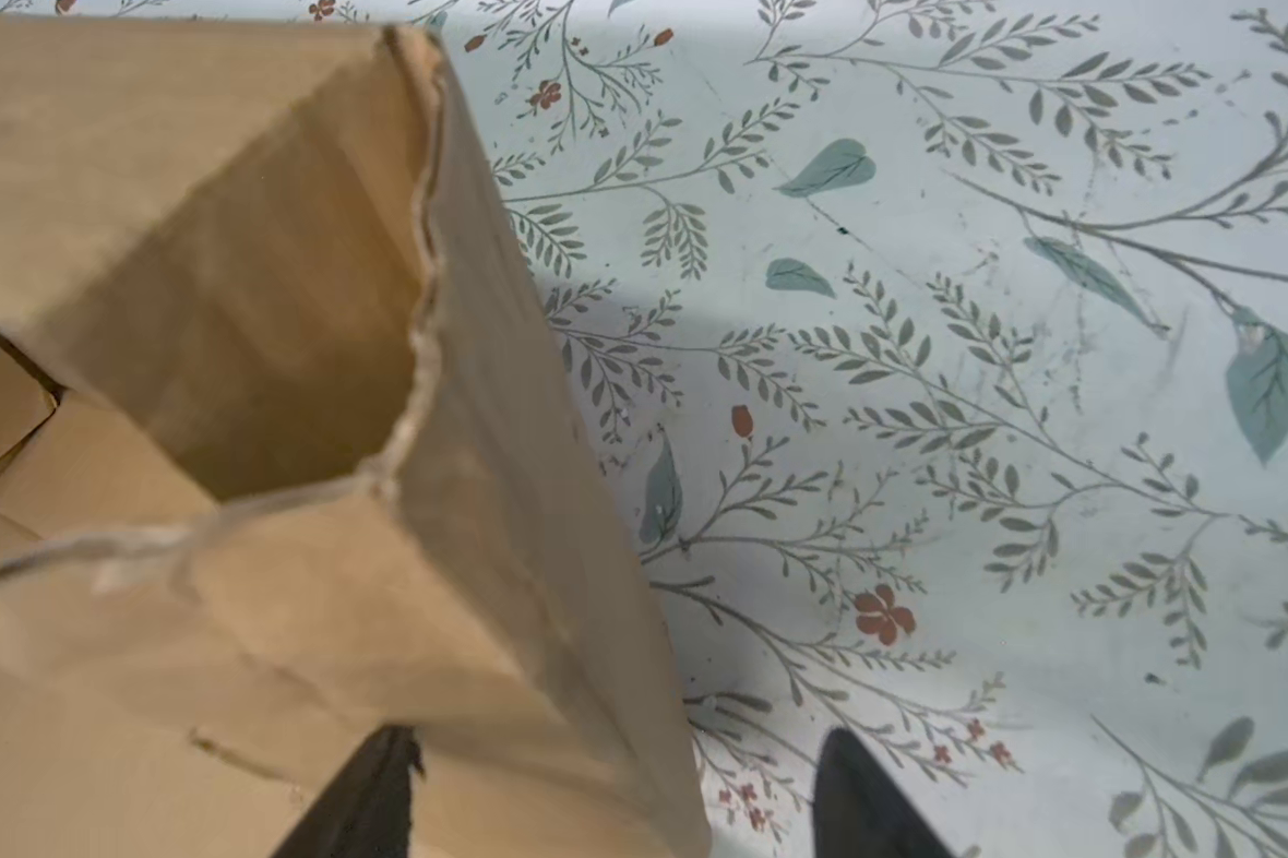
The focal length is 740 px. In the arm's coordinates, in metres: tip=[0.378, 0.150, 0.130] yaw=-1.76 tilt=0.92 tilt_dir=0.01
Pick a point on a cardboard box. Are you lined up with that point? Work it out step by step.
Cardboard box: at (202, 209)
Spot straight below the gripper: (716, 737)
Error right in the image ≈ -0.023 m
Error up in the image ≈ 0.045 m
Image right, in the arm's axes = (cos(yaw), sin(yaw)) = (cos(-1.76), sin(-1.76)) = (-0.188, -0.982)
Image up, in the arm's axes = (-sin(yaw), cos(yaw)) = (0.982, -0.188)
Move = error right · image right + error up · image up = -0.023 · (-0.188, -0.982) + 0.045 · (0.982, -0.188) = (0.049, 0.014) m
New position = tip + move = (0.378, 0.150) + (0.049, 0.014) = (0.427, 0.164) m
Length of the move = √(0.049² + 0.014²) = 0.051 m
Lined up (within 0.02 m)? 0.051 ≥ 0.02, so no
